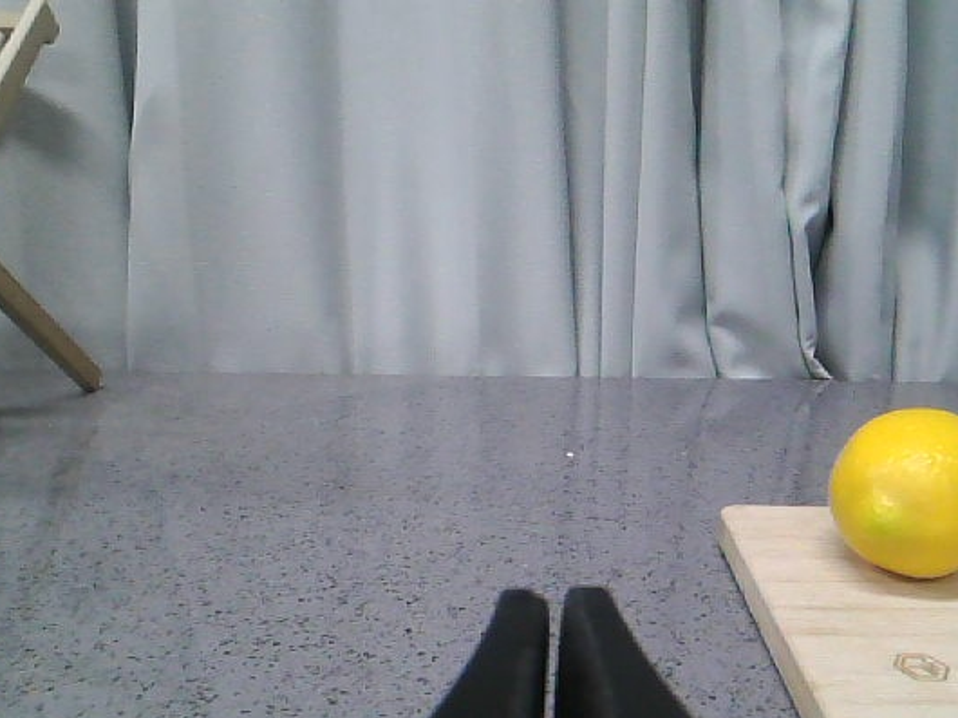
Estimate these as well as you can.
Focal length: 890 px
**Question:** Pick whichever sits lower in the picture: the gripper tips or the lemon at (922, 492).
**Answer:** The gripper tips.

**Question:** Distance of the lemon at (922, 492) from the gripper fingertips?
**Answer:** Approx. 25.3 cm.

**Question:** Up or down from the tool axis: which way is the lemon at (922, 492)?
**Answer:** Down.

